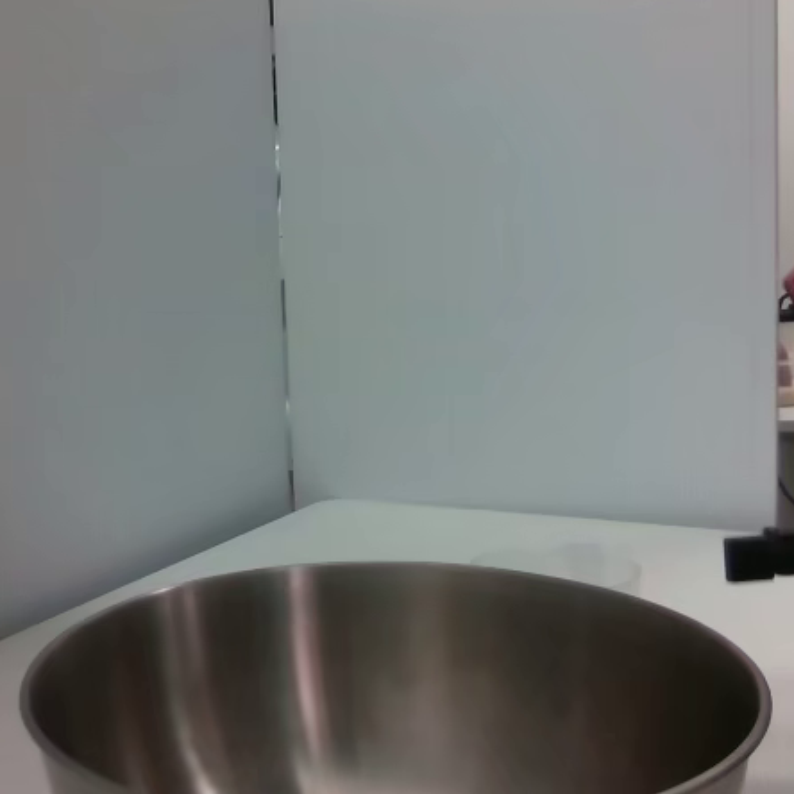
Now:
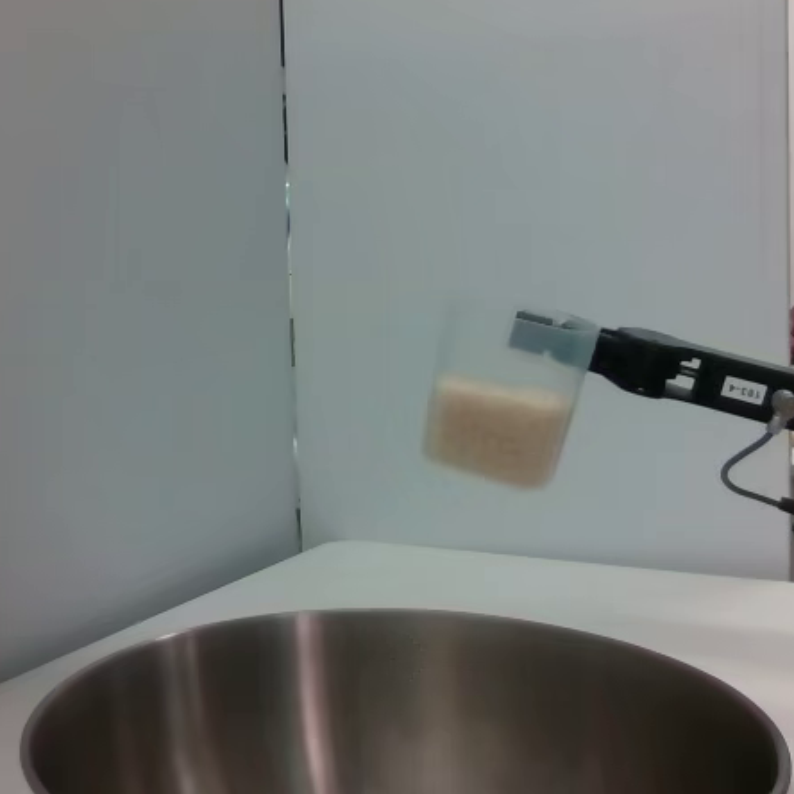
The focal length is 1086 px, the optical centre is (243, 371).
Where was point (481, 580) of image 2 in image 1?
[473, 535]
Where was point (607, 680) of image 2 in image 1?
[594, 627]
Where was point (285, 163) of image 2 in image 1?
[274, 127]
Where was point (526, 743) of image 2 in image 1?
[515, 689]
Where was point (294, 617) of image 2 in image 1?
[287, 571]
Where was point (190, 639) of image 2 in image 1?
[185, 593]
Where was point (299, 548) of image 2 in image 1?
[292, 507]
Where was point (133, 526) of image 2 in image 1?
[127, 486]
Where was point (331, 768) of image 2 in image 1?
[325, 716]
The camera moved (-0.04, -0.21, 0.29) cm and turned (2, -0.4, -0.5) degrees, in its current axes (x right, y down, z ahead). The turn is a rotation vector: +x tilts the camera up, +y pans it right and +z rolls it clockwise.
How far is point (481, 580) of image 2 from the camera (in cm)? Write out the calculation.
In image 1: (473, 535)
Lens distortion: small
With the camera's turn undone = (473, 535) rotated by (-2, 0.4, 0.5) degrees = (481, 576)
Disparity in y = 576 - 580 = -4 px, too small to triangulate
Depth by eye: about 80.4 cm
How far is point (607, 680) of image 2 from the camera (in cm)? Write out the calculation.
In image 1: (594, 627)
Lens distortion: small
With the camera's turn undone = (594, 627) rotated by (-2, 0.4, 0.5) degrees = (603, 671)
Disparity in y = 671 - 680 = -9 px, too small to triangulate
Depth by eye: about 38.4 cm
